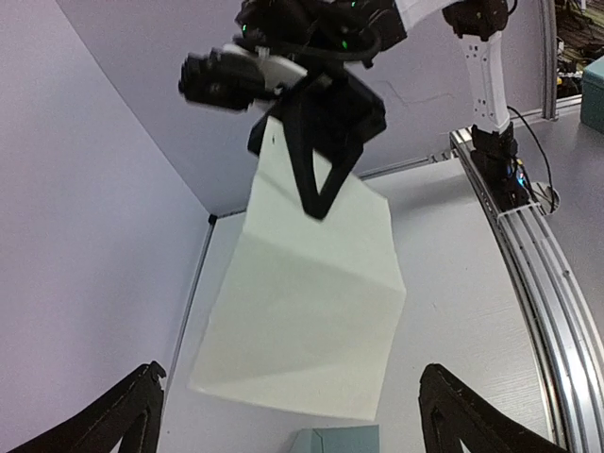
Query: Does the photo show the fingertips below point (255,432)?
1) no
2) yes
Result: 1) no
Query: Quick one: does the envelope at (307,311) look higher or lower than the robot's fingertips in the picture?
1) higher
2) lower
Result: 1) higher
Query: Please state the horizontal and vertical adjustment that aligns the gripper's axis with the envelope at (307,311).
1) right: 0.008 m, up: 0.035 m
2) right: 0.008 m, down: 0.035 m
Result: 2) right: 0.008 m, down: 0.035 m
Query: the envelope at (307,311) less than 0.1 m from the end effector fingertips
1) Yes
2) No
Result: 1) Yes
